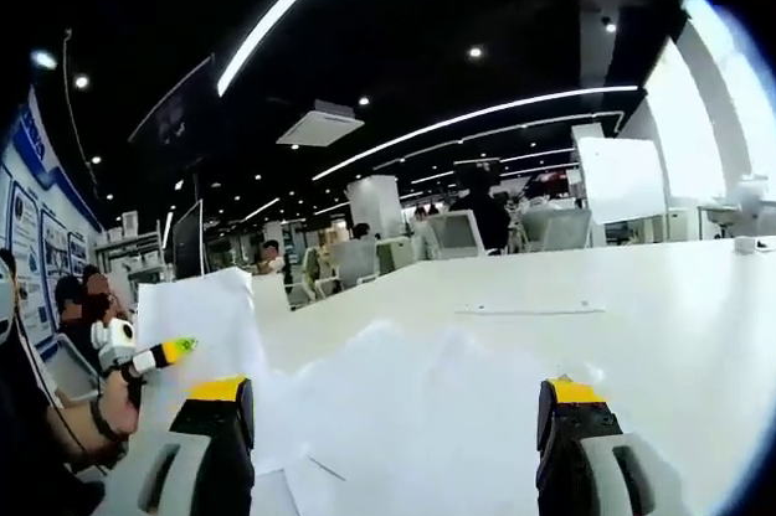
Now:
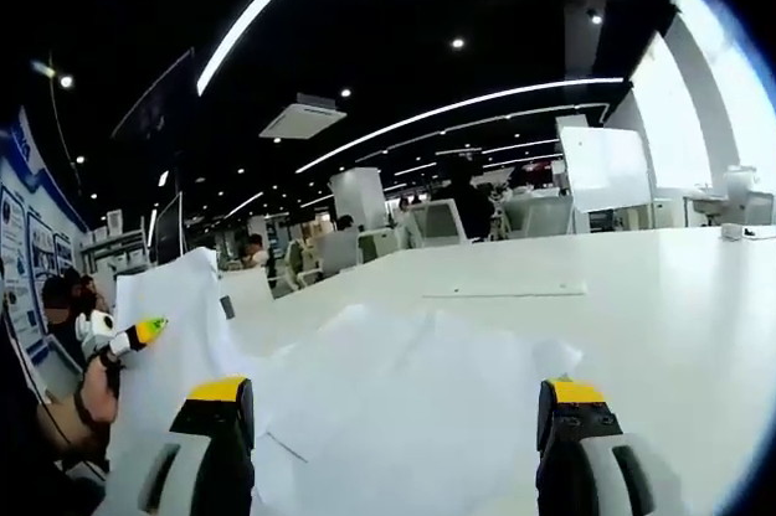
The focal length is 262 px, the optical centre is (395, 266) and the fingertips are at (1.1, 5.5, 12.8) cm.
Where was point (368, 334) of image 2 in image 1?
[392, 351]
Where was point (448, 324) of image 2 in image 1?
[472, 342]
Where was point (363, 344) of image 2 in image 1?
[389, 362]
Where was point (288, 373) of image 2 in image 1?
[314, 390]
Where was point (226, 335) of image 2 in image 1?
[261, 364]
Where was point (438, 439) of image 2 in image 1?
[469, 457]
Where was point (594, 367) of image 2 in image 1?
[612, 386]
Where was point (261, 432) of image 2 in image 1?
[299, 452]
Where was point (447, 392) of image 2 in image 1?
[475, 411]
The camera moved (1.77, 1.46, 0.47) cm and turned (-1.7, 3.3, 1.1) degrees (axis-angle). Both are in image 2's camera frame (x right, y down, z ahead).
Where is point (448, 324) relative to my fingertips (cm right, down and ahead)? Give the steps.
In image 1: (472, 342)
Lens distortion: too large to triangulate
Depth ≈ 35.8 cm
Right of the camera ≈ 7.5 cm
Down from the camera ≈ 8.2 cm
Offset = (right, down, depth) - fingertips = (7.5, 8.2, 35.8) - (1.1, 5.5, 12.8) = (6.4, 2.7, 23.0) cm
Between the fingers? no
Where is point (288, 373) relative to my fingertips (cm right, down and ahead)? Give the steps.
In image 1: (314, 390)
Lens distortion: too large to triangulate
Depth ≈ 29.1 cm
Right of the camera ≈ -13.5 cm
Down from the camera ≈ 13.6 cm
Offset = (right, down, depth) - fingertips = (-13.5, 13.6, 29.1) - (1.1, 5.5, 12.8) = (-14.6, 8.1, 16.3) cm
Between the fingers? no
